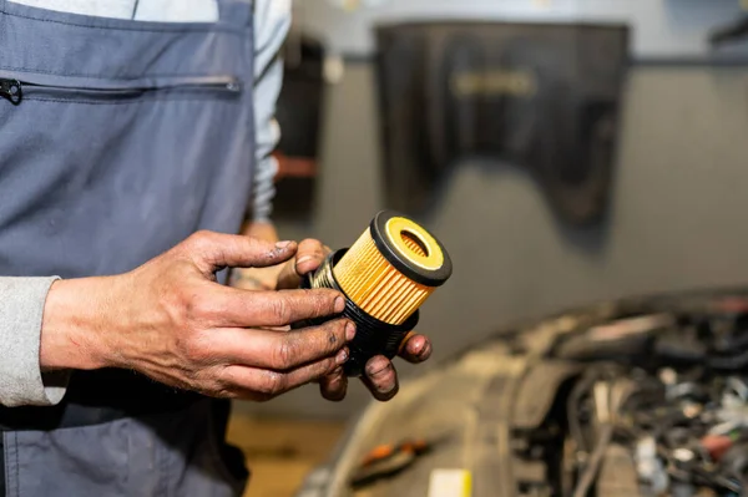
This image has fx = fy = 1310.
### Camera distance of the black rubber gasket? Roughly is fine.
759 mm

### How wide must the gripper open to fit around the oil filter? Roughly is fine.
64 mm

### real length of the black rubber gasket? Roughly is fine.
54 mm

